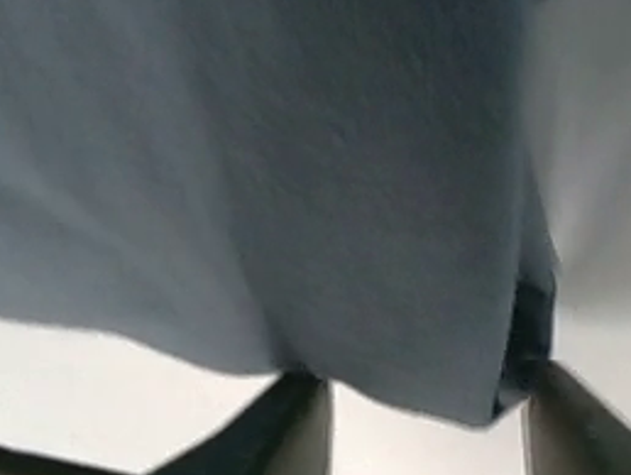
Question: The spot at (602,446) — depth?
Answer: 9.7 cm.

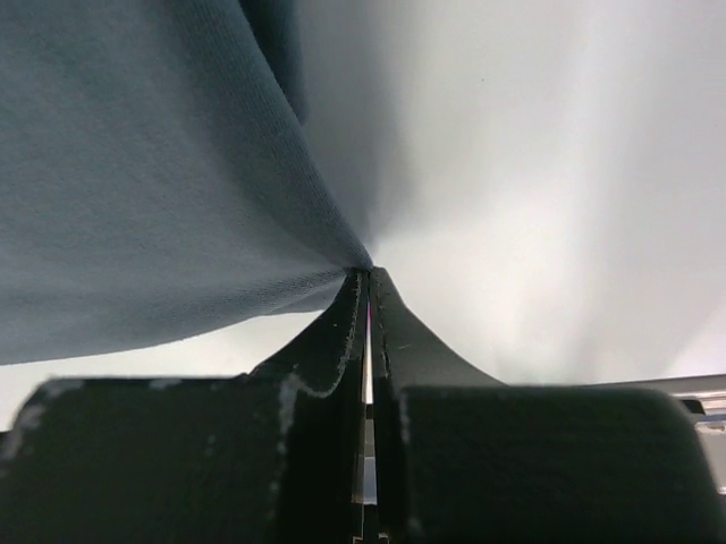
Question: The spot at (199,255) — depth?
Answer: 16.2 cm.

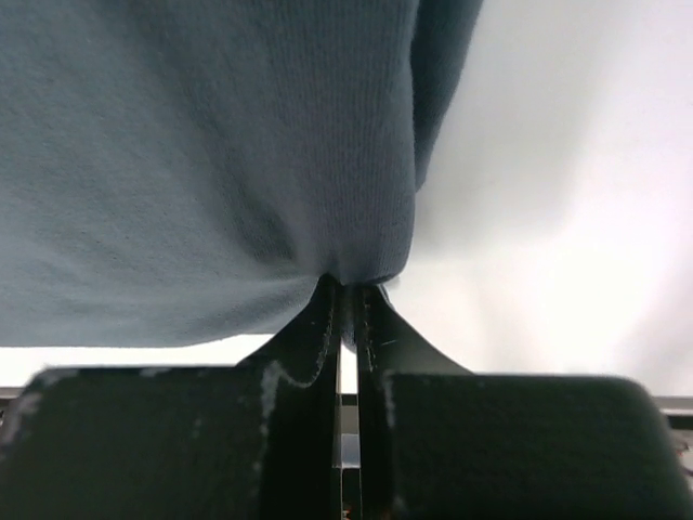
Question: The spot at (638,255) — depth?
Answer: 14.1 cm.

